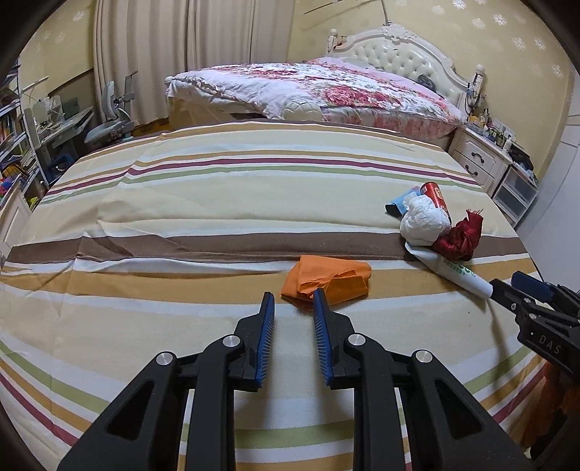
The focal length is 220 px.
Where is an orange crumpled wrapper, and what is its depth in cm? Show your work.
Location: (328, 278)
Edges: (287, 275), (369, 286)
Size in pixels = √((369 - 287)² + (286 - 275)²) = 83 px
Physical size ≈ 5.3 cm
Distance = focal length · physical size / size in pixels = 220 · 5.3 / 83 = 14.0 cm
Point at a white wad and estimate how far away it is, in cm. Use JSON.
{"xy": [424, 221], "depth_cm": 15.1}
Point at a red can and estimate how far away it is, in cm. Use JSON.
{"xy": [435, 194], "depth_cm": 18.9}
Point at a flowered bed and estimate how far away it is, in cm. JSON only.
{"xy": [319, 91], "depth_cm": 52.0}
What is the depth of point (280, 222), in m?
0.178
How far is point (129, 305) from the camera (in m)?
0.117
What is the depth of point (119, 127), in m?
1.270
